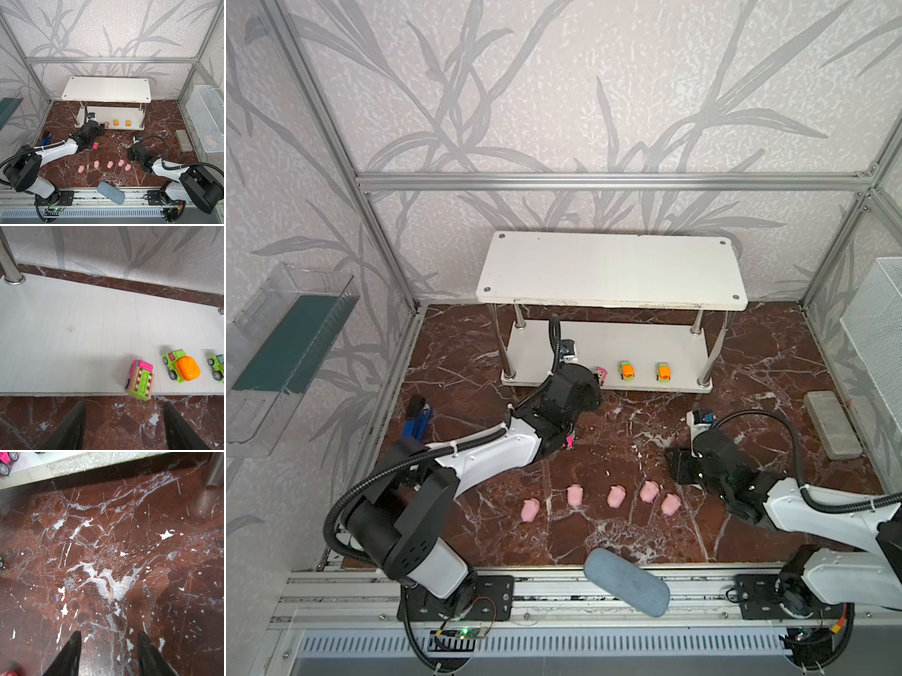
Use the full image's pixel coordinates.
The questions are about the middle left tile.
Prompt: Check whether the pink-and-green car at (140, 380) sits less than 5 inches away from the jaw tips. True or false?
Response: true

